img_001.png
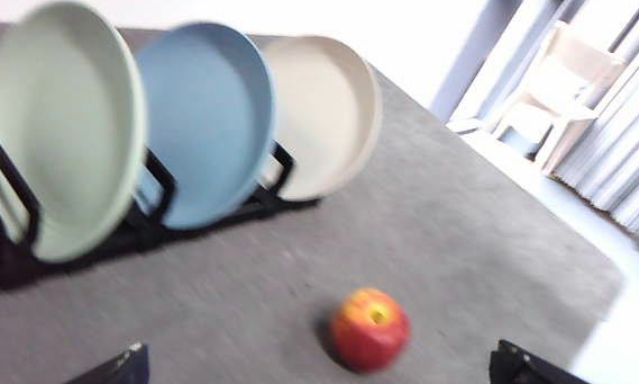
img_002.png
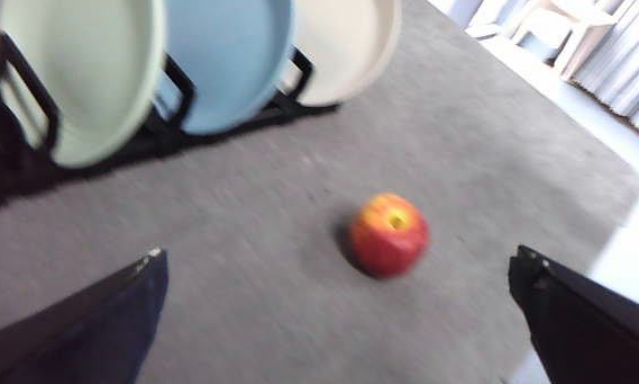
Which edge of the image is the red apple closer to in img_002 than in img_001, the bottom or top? top
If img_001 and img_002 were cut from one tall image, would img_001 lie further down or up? up
